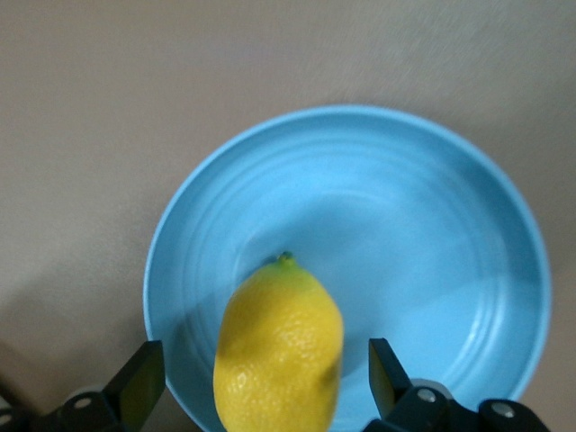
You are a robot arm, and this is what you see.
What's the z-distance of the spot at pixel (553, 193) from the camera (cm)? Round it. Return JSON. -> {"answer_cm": 18}
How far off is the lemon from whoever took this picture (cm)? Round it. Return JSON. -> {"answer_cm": 15}
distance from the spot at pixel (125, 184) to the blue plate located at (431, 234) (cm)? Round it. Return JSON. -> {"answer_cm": 17}
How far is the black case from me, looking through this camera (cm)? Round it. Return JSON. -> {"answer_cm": null}
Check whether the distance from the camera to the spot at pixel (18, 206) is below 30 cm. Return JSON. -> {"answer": true}
